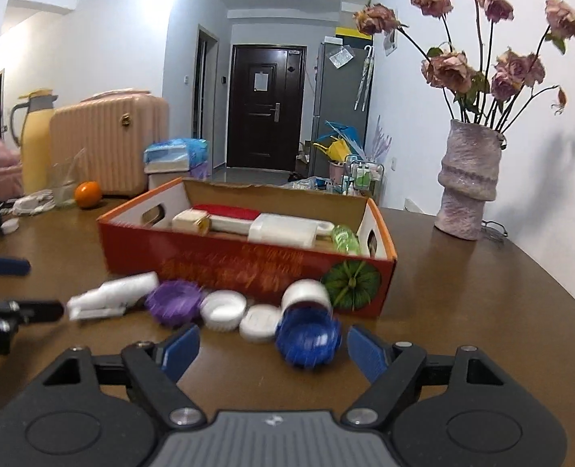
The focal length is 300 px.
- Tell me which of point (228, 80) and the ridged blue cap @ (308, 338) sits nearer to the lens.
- The ridged blue cap @ (308, 338).
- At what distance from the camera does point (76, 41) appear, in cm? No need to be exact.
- 223 centimeters.
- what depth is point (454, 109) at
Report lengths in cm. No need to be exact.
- 101 centimeters.
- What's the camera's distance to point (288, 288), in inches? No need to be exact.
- 11 inches.
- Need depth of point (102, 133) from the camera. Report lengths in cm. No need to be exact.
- 55 centimeters.
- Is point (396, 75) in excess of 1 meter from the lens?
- Yes.
